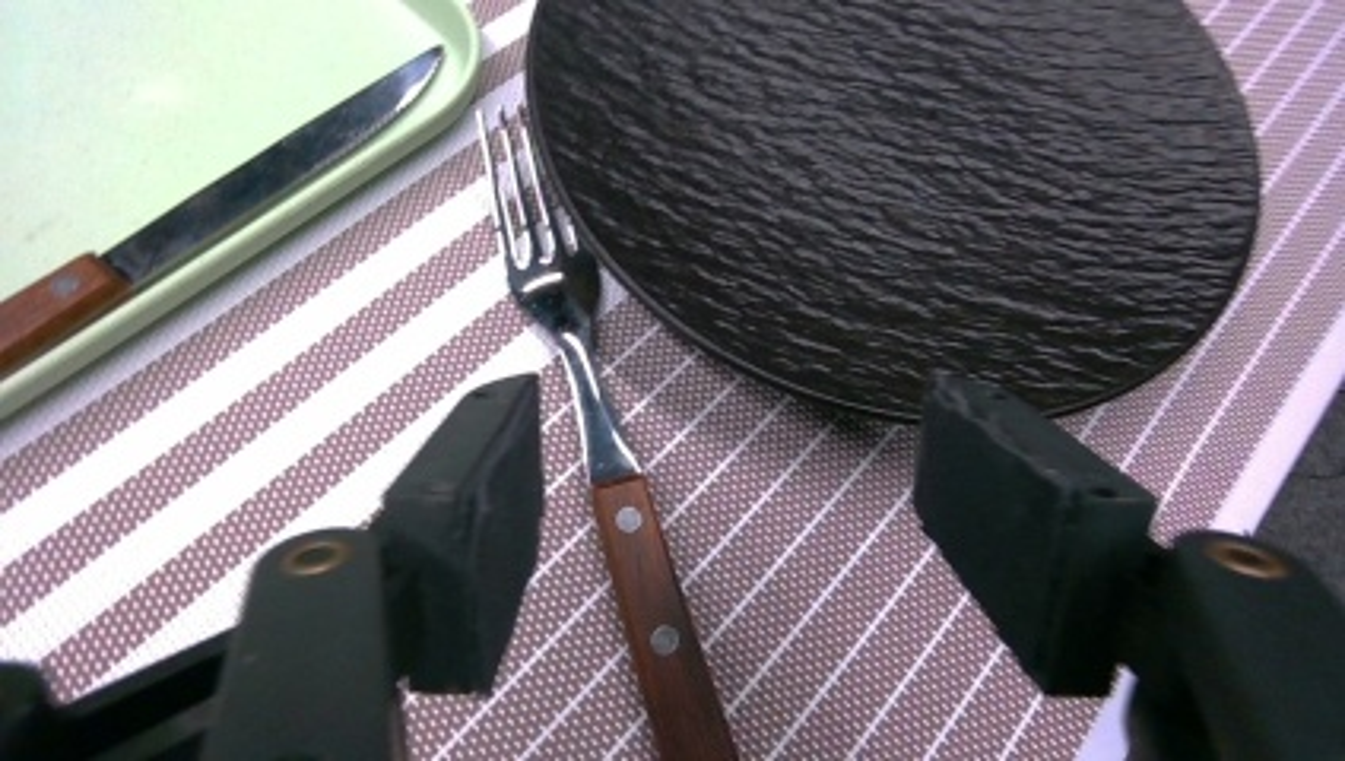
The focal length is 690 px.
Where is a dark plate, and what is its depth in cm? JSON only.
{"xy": [902, 175], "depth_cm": 20.1}
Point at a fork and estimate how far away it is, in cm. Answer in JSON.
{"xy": [613, 489], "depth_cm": 15.7}
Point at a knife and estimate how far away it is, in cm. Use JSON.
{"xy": [204, 198], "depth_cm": 18.0}
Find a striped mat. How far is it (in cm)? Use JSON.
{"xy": [239, 477], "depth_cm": 16.0}
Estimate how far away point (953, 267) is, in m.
0.187
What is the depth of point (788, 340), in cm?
16.6
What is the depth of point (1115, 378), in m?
0.165
